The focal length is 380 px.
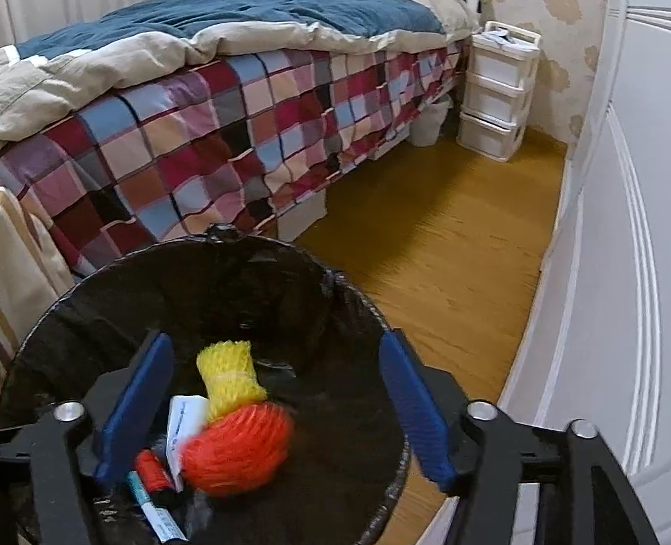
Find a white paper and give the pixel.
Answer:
[185,422]

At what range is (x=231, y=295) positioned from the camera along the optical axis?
316 mm

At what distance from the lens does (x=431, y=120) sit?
144.3 centimetres

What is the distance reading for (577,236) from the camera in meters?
0.712

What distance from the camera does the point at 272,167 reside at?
0.707 m

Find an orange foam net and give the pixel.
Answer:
[239, 447]

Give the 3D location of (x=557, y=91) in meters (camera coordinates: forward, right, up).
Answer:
(1.456, 1.118, 0.825)

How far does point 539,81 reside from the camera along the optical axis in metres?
1.479

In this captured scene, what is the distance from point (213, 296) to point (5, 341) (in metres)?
0.181

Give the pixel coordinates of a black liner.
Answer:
(153, 299)

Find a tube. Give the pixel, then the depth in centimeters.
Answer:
(159, 514), 20.8 centimeters

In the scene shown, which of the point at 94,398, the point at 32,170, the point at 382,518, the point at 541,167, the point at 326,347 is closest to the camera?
the point at 94,398

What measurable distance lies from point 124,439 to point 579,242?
2.728 feet

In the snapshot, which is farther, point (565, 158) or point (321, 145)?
point (565, 158)

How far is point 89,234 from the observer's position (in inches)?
17.11

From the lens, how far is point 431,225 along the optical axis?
1.211 m

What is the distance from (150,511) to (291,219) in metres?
0.933

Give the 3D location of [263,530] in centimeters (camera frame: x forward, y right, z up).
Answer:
(20.6, -4.0, -17.3)

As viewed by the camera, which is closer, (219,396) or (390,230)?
(219,396)

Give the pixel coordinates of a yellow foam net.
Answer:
(228,372)

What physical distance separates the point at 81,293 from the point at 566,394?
520 mm

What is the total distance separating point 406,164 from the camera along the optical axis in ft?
4.793
